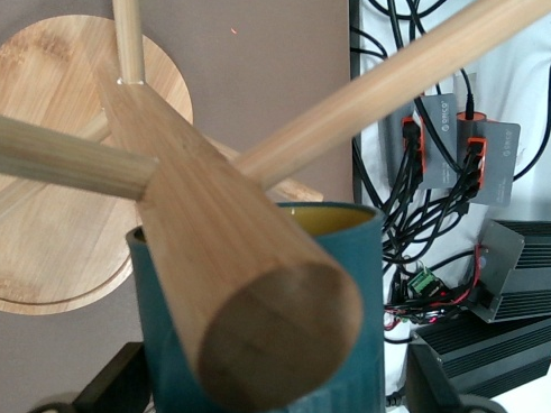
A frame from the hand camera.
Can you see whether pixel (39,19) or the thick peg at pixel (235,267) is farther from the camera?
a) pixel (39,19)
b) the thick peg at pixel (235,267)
a
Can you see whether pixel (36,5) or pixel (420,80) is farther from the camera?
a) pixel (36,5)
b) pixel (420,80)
a
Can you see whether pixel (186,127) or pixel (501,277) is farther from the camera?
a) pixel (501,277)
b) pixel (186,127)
a
